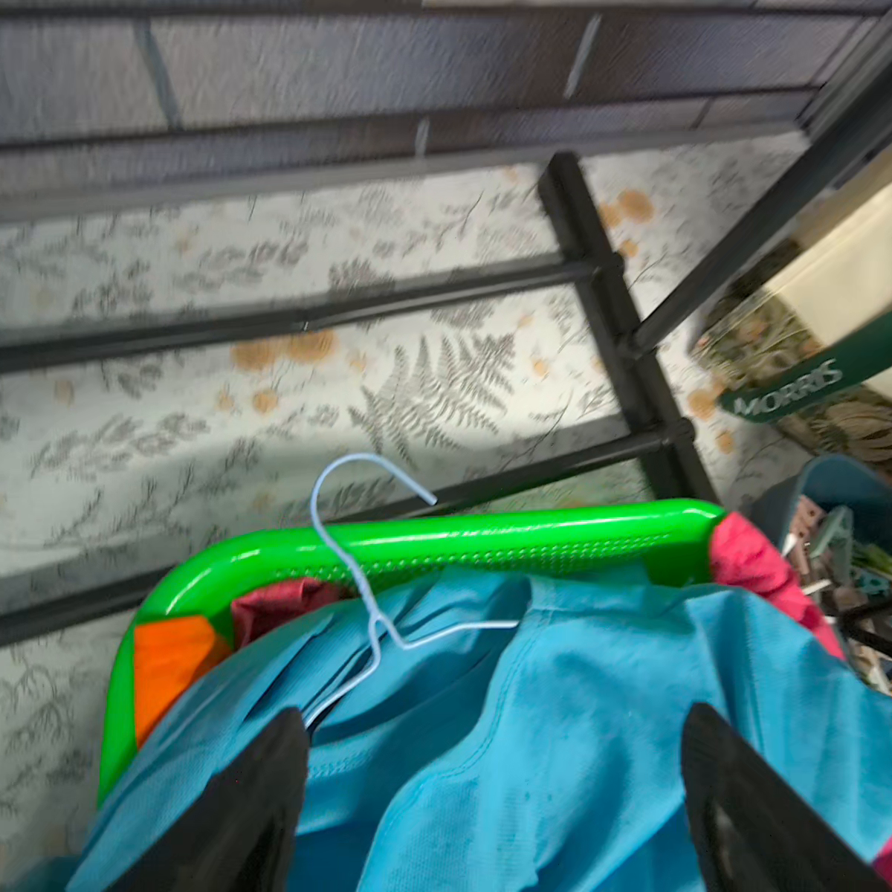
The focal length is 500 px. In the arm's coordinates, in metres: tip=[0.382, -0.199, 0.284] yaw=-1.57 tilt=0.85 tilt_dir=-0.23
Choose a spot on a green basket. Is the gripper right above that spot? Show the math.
Green basket: pixel (501, 535)
Spot straight below the gripper: (398, 672)
Error right in the picture ≈ 0.054 m
Error up in the picture ≈ 0.068 m
Picture right, in the arm's axes = (cos(yaw), sin(yaw)) = (cos(-1.57), sin(-1.57)) = (0.001, -1.000)
Picture up, in the arm's axes = (-sin(yaw), cos(yaw)) = (1.000, 0.001)
Move = error right · picture right + error up · picture up = 0.054 · (0.001, -1.000) + 0.068 · (1.000, 0.001) = (0.068, -0.054) m
New position = tip + move = (0.382, -0.199) + (0.068, -0.054) = (0.450, -0.253) m
Distance to move = √(0.068² + (-0.054)²) = 0.087 m
Lined up (within 0.02 m)? 0.087 ≥ 0.02, so no
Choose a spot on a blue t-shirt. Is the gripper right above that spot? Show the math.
Blue t-shirt: pixel (579, 742)
Spot straight below the gripper: (398, 672)
Error right in the picture ≈ 0.091 m
Error up in the picture ≈ -0.032 m
Picture right, in the arm's axes = (cos(yaw), sin(yaw)) = (cos(-1.57), sin(-1.57)) = (0.001, -1.000)
Picture up, in the arm's axes = (-sin(yaw), cos(yaw)) = (1.000, 0.001)
Move = error right · picture right + error up · picture up = 0.091 · (0.001, -1.000) + (-0.032) · (1.000, 0.001) = (-0.032, -0.091) m
New position = tip + move = (0.382, -0.199) + (-0.032, -0.091) = (0.350, -0.290) m
Distance to move = √((-0.032)² + (-0.091)²) = 0.096 m
Lined up (within 0.02 m)? 0.096 ≥ 0.02, so no
